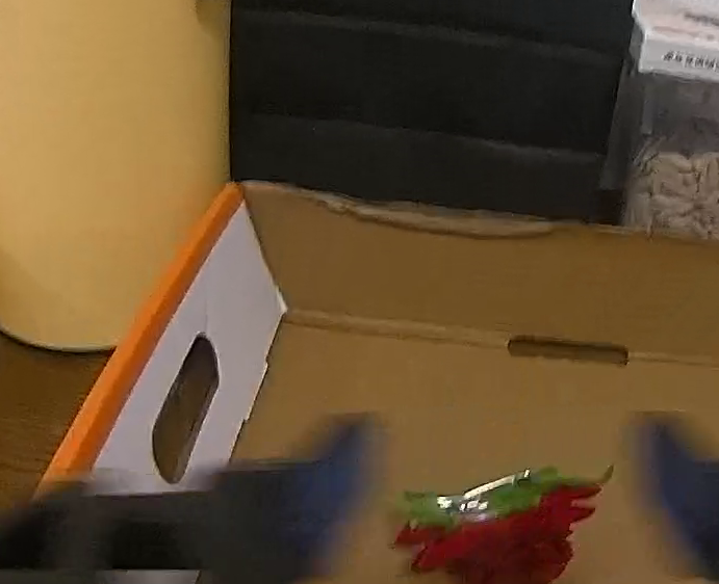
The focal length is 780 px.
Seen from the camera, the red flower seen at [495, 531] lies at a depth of 22.7 centimetres.
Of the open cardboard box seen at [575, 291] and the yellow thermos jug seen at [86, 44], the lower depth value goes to the yellow thermos jug.
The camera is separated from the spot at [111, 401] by 22.2 centimetres.
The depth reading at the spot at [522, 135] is 43.6 centimetres.
